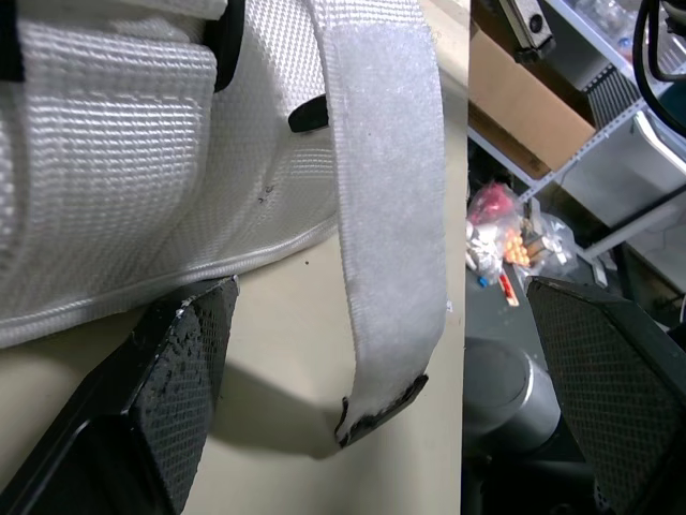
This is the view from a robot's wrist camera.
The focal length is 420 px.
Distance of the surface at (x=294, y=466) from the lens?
3.7 in
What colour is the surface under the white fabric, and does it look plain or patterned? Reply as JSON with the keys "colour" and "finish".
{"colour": "cream", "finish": "plain"}
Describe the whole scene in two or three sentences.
A white woven fabric item with a hanging strap lies on a pale cream surface, between two black textured gripper fingers. Beyond the edge of the surface, the background is cluttered with a cardboard box on a metal shelf, clear plastic bags of colourful items and a grey cylindrical container.
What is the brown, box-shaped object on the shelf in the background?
A cardboard box
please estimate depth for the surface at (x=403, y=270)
2.8 in
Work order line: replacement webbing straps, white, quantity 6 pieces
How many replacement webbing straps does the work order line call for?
The work order line calls for 6 pieces.
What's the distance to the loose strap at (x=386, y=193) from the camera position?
2.6 in
